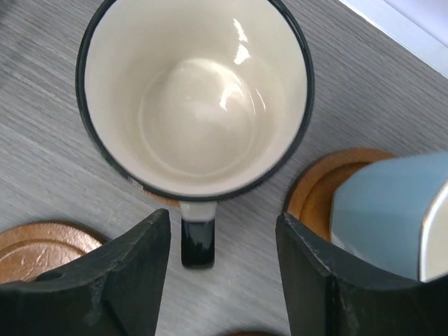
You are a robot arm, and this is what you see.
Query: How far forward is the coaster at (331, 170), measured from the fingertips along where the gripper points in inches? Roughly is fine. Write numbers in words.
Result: three inches
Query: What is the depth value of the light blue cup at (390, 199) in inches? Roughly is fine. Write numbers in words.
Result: six inches
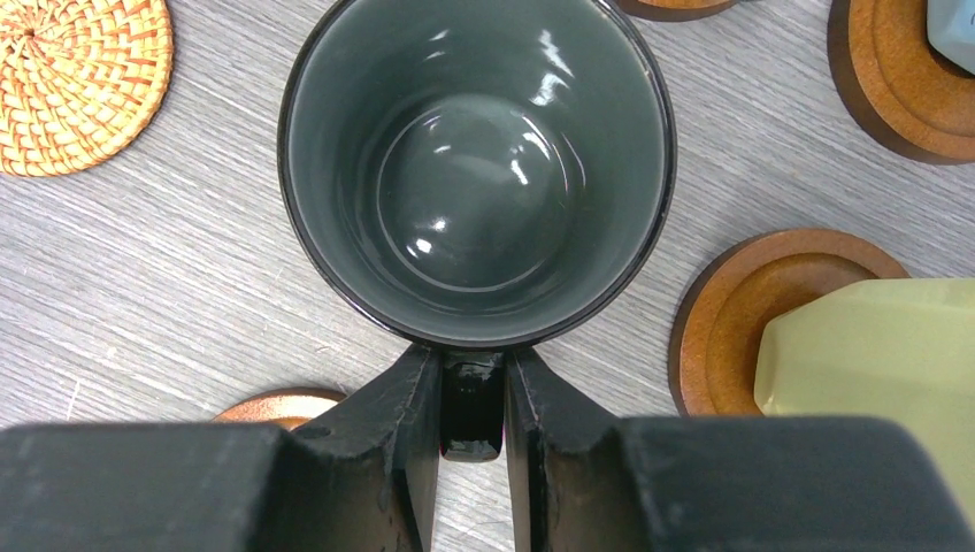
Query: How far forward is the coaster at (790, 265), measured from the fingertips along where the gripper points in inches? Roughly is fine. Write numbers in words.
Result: two inches
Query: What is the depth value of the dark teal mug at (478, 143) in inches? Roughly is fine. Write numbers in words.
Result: six inches
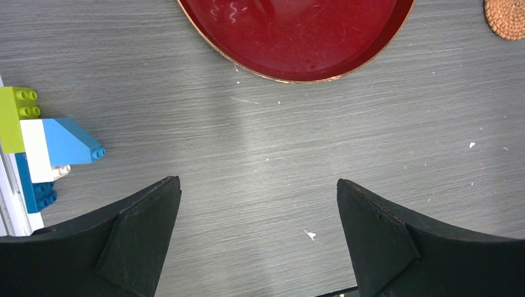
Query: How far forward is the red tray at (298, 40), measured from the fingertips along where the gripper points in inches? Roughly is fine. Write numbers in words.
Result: nine inches
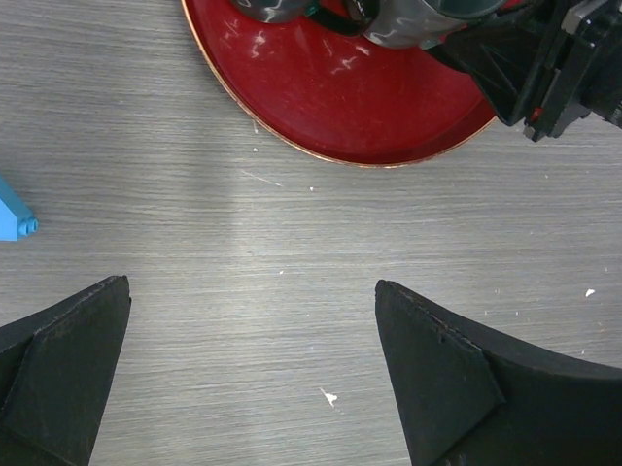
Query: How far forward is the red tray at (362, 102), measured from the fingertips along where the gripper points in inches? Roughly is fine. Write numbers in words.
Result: eight inches
